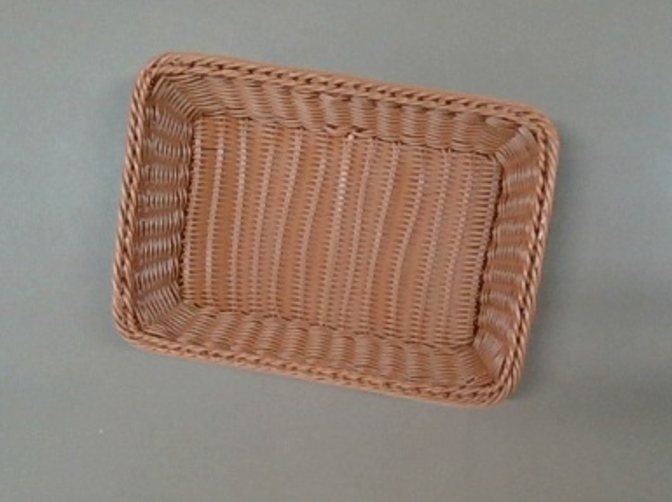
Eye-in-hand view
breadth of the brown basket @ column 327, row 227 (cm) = 24.5
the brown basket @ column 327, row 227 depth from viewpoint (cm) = 60.8
